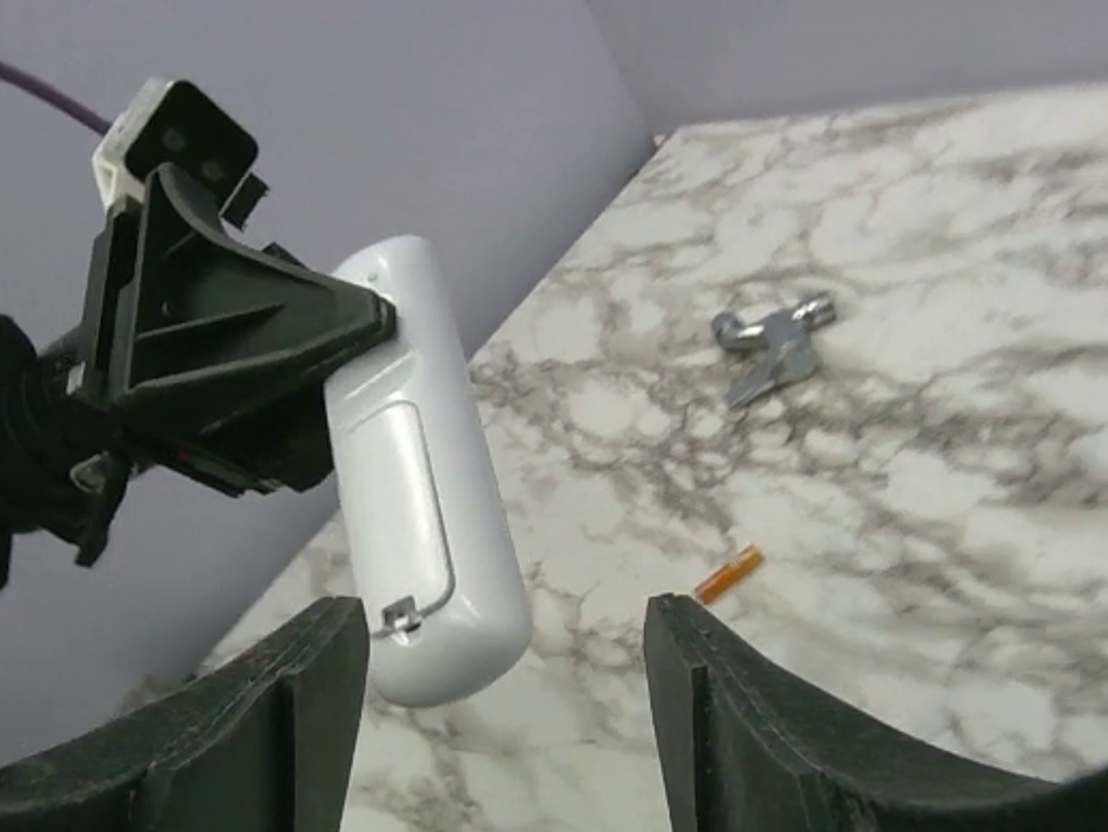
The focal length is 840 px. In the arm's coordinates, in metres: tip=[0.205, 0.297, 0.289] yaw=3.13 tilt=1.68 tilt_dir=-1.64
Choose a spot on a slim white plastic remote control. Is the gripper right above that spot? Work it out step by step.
Slim white plastic remote control: at (435, 565)
Spot straight below the gripper: below the image
Error right in the image ≈ -0.029 m
Error up in the image ≈ 0.040 m
Image right, in the arm's axes = (cos(yaw), sin(yaw)) = (cos(3.13), sin(3.13)) = (-1.000, 0.012)
Image up, in the arm's axes = (-sin(yaw), cos(yaw)) = (-0.012, -1.000)
Move = error right · image right + error up · image up = -0.029 · (-1.000, 0.012) + 0.040 · (-0.012, -1.000) = (0.029, -0.040) m
New position = tip + move = (0.205, 0.297) + (0.029, -0.040) = (0.234, 0.257) m
Distance to move = √(0.029² + (-0.040)²) = 0.049 m
Lined up (within 0.02 m)? 0.049 ≥ 0.02, so no
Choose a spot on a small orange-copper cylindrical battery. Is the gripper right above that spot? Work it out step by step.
Small orange-copper cylindrical battery: at (749, 557)
Spot straight below the gripper: below the image
Error right in the image ≈ -0.011 m
Error up in the image ≈ 0.229 m
Image right, in the arm's axes = (cos(yaw), sin(yaw)) = (cos(3.13), sin(3.13)) = (-1.000, 0.012)
Image up, in the arm's axes = (-sin(yaw), cos(yaw)) = (-0.012, -1.000)
Move = error right · image right + error up · image up = -0.011 · (-1.000, 0.012) + 0.229 · (-0.012, -1.000) = (0.008, -0.229) m
New position = tip + move = (0.205, 0.297) + (0.008, -0.229) = (0.213, 0.068) m
Distance to move = √(0.008² + (-0.229)²) = 0.229 m
Lined up (within 0.02 m)? 0.229 ≥ 0.02, so no
